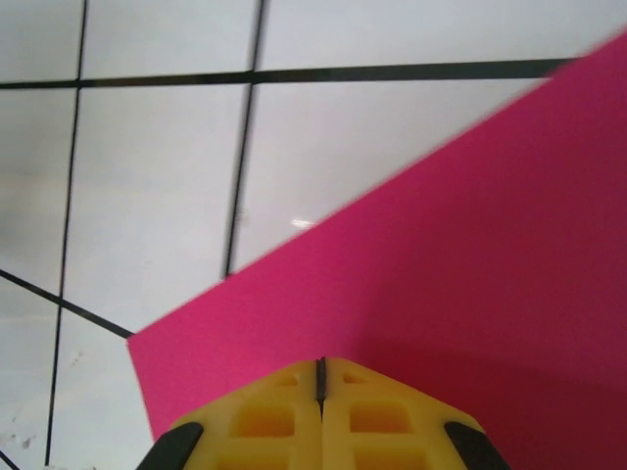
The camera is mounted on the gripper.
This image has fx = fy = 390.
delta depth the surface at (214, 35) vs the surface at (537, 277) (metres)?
0.046
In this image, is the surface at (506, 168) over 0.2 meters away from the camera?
No.
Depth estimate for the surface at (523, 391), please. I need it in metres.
0.085
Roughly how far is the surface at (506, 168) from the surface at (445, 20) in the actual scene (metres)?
0.039
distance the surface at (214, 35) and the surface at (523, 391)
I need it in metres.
0.137
